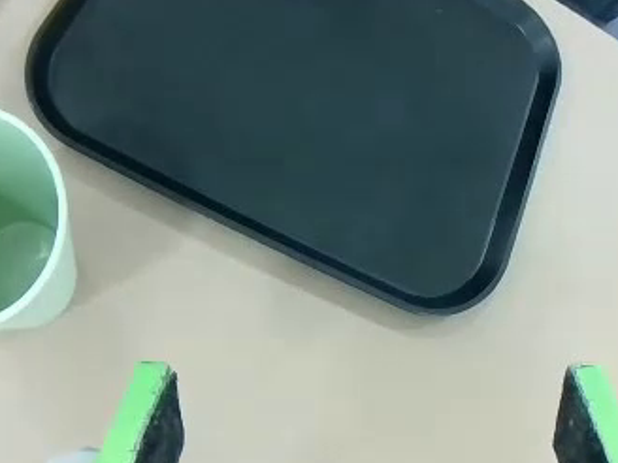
3D dist point (537, 288) to point (332, 12): 25 cm
point (242, 430) depth: 41 cm
point (536, 223) distance from viewpoint: 48 cm
point (257, 47) → point (534, 292) length: 26 cm
point (534, 292) depth beyond point (200, 420): 7 cm
